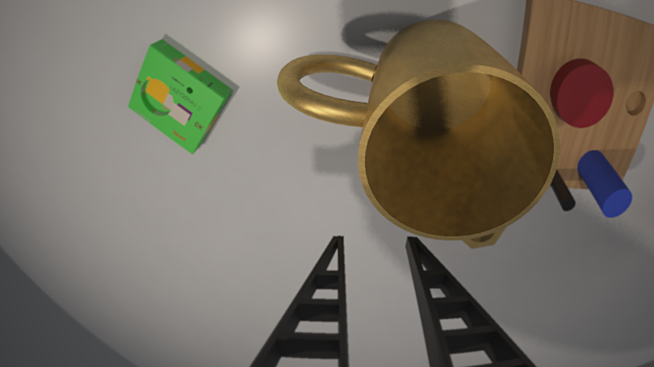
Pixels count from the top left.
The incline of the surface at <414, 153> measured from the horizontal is 89°.
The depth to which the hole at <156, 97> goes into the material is 5 mm.
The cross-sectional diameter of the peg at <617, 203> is 23 mm.
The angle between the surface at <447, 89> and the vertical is 90°.
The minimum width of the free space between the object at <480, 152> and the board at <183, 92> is 66 mm.
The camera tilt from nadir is 39°.
